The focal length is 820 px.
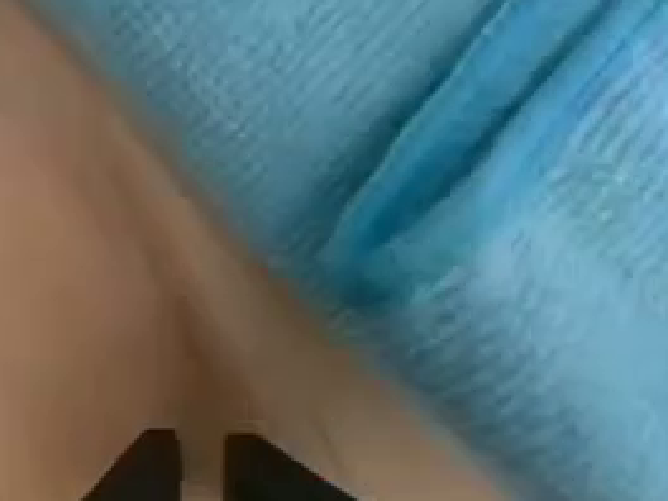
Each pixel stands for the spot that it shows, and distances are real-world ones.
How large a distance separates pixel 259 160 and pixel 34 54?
0.033 m

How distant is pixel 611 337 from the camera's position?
0.371 feet

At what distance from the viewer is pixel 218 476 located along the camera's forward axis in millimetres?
107

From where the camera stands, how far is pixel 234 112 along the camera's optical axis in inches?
4.26

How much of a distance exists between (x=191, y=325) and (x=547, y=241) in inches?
1.81

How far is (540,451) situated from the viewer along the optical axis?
111 millimetres

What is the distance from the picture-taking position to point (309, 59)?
4.35 inches

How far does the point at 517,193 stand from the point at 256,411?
0.043 metres

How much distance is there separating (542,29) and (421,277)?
36 mm

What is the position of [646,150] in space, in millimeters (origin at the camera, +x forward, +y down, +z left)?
(115, -12, -38)

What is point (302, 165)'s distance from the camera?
0.110 meters

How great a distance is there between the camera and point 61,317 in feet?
0.339

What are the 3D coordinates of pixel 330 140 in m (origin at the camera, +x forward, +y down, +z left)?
(0.111, -0.014, 0.001)

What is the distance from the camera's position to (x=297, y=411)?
11.1cm

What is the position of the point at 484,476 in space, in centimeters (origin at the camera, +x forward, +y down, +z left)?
(11.5, 3.1, -2.0)

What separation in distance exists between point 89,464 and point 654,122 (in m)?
0.084

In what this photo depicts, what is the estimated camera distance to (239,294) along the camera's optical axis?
0.359 ft

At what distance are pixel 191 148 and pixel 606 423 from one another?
0.064 metres
